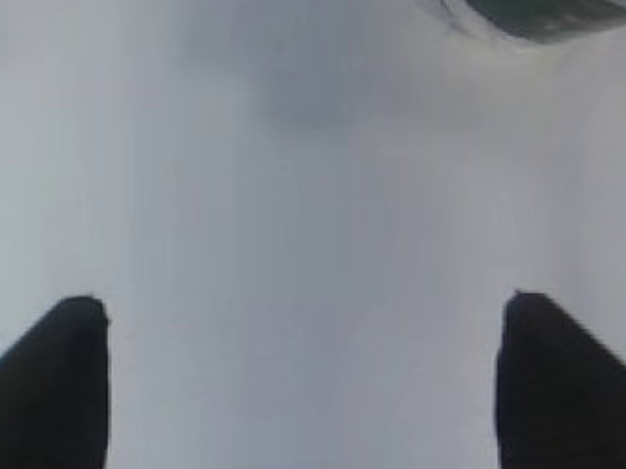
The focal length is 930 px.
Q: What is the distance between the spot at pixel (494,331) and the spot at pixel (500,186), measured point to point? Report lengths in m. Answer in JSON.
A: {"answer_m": 0.044}
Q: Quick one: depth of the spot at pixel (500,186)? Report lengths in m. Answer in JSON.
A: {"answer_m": 0.290}
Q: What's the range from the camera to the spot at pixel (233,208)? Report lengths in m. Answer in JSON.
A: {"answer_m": 0.271}
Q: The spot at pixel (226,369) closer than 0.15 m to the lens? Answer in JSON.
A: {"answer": false}
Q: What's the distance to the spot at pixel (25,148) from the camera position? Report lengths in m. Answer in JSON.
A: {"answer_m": 0.257}
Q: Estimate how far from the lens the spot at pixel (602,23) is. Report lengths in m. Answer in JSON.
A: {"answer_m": 0.223}
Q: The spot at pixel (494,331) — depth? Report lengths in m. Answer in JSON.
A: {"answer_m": 0.293}
